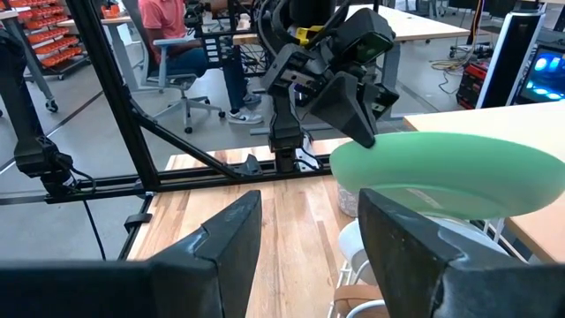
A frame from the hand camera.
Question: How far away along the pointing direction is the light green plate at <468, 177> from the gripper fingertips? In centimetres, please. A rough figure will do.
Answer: 13 centimetres

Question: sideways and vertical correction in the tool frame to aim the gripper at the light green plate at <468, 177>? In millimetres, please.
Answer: 148 millimetres right / 44 millimetres down

